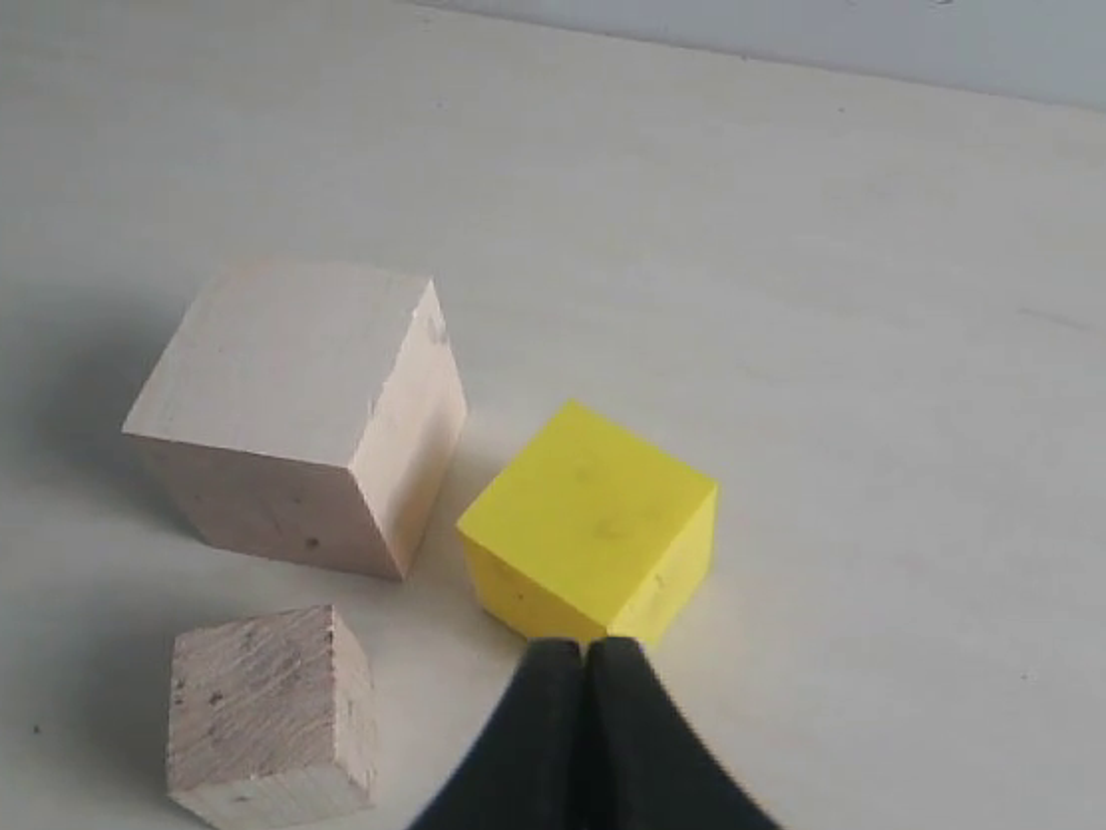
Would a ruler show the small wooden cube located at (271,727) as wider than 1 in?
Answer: yes
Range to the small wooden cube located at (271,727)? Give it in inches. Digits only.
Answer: 11.1
